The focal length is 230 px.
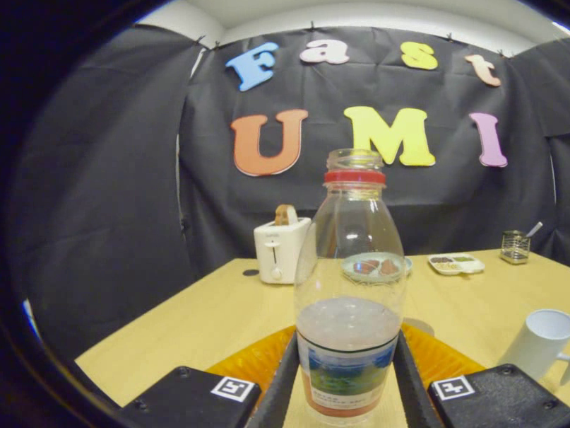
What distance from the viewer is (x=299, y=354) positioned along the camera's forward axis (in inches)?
4.24

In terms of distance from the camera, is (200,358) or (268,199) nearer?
(200,358)

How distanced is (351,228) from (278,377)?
0.086 m

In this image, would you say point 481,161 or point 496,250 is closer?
point 496,250

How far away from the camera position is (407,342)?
0.094 m

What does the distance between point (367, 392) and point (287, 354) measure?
0.055 meters

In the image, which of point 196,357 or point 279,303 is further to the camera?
point 279,303

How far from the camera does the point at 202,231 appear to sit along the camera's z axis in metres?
0.939

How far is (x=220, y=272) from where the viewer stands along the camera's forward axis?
0.702 metres

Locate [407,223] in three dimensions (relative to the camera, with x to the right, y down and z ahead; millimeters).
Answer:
(431, 34, 741)

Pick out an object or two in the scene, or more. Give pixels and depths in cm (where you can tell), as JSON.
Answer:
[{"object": "wooden table", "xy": [197, 322], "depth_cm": 40.2}, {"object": "clear glass bottle", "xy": [349, 286]}, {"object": "orange ribbed coaster", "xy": [246, 363], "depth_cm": 9.1}, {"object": "white cup", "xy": [543, 342]}, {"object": "divided white tray", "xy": [455, 263], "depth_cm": 50.3}, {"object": "wire holder", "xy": [514, 247]}]

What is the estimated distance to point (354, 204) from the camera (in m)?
0.102

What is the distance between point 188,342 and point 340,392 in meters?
0.351

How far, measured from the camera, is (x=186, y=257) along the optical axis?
90.5 centimetres

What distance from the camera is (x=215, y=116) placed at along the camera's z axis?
917mm

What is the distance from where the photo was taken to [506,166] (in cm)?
63.6

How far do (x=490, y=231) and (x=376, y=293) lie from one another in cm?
96.6

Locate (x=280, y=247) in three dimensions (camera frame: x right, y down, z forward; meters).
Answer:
(-0.014, 0.091, 0.559)
